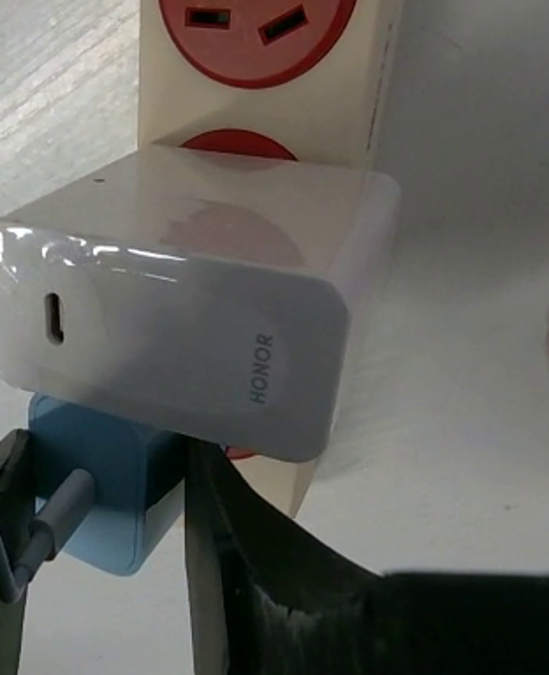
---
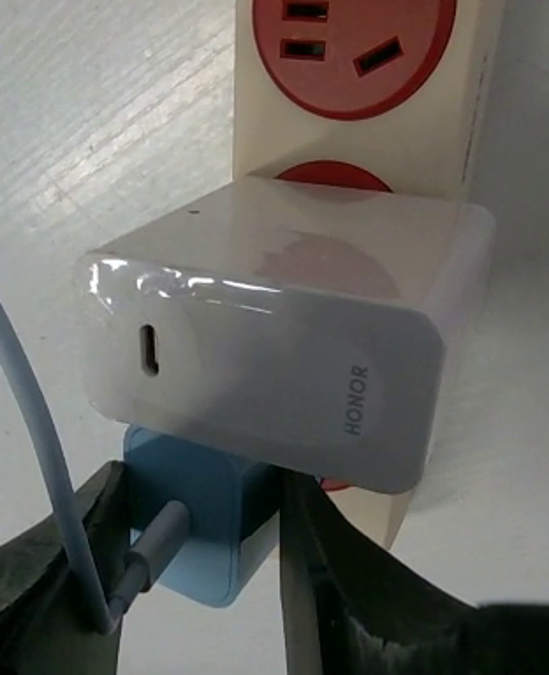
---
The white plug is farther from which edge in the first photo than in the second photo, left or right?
right
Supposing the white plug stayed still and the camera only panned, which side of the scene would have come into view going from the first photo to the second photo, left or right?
left
